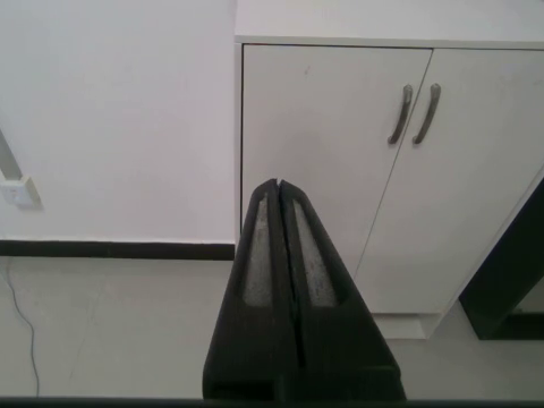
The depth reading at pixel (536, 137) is 0.632 m.
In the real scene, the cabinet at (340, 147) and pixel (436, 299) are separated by 0.559 m, point to point.
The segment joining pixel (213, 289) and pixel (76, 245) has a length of 0.459 m.
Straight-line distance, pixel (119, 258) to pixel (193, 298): 0.292 m.
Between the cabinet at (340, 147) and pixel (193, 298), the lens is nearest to the cabinet at (340, 147).
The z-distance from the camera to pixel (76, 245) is 1.143 m.
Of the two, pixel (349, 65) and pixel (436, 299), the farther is pixel (436, 299).
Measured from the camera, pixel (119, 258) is 1.193 m away.
